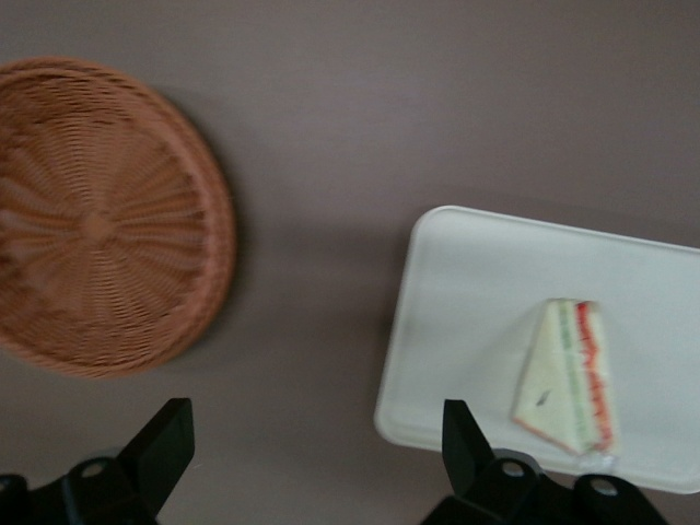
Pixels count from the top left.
Guess how far the tray at (x=470, y=284) is from the lens. -> around 43.1 centimetres
Guess how far the spot at pixel (x=203, y=490) is from the lens. -> around 50.7 centimetres
Guess how far the spot at pixel (x=631, y=152) is from the lens. -> around 39.5 centimetres
Guess how far the spot at pixel (x=669, y=313) is from the lens. -> around 42.8 centimetres
Guess how far the spot at pixel (x=562, y=491) is from the lens. -> around 10.2 centimetres
Guess how far the spot at pixel (x=114, y=196) is from the lens. -> around 41.7 centimetres
